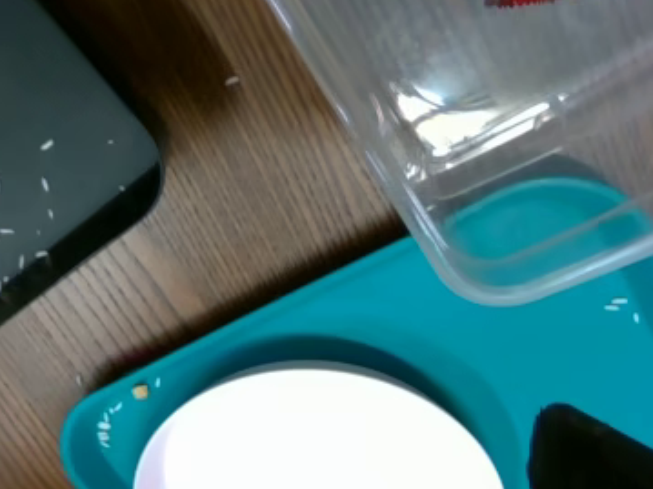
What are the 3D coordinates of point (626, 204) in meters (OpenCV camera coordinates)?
(0.120, -0.017, 0.254)

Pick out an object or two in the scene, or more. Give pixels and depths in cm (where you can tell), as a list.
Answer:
- plate [324,462]: 31.0 cm
- black tray [60,162]: 24.9 cm
- clear bin [613,126]

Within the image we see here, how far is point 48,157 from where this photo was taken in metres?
0.248

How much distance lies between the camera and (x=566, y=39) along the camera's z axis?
234mm

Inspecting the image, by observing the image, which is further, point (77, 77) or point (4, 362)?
point (4, 362)

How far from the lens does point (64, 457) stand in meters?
0.300

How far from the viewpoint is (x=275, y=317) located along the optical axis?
280 mm

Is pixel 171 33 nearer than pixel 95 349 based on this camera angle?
Yes

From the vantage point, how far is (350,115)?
14.6 cm

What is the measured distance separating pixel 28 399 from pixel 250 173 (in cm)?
17.9

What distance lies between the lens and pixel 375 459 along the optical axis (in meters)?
0.307

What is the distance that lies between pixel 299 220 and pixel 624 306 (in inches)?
5.89

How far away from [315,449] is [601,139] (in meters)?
0.196

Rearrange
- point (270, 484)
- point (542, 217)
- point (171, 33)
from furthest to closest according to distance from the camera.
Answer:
point (270, 484) > point (542, 217) > point (171, 33)

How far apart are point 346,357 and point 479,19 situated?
0.527ft

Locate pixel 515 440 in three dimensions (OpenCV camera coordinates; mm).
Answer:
(93, 97, 312)

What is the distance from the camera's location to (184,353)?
0.906 feet

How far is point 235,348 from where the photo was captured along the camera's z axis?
0.288m
